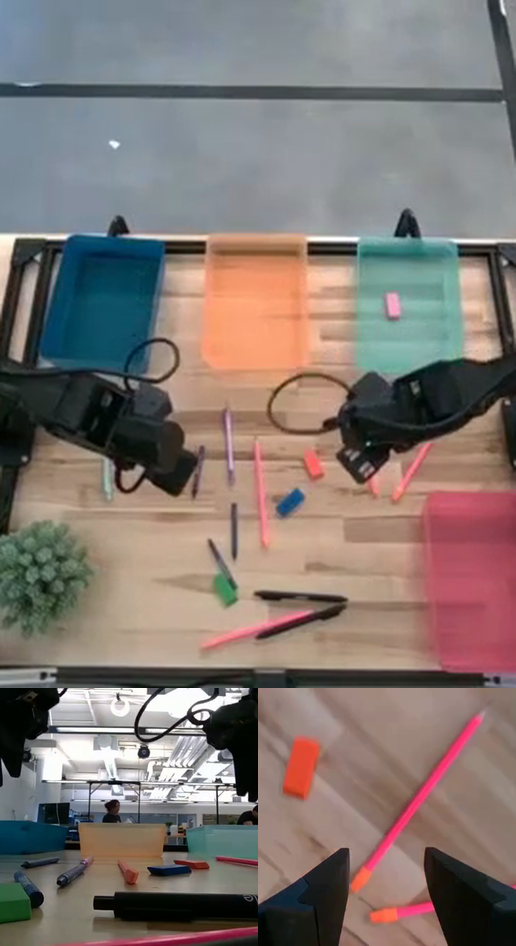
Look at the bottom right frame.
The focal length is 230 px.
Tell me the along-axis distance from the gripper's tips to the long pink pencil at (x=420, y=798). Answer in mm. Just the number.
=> 93
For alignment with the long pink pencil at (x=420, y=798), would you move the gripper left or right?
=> right
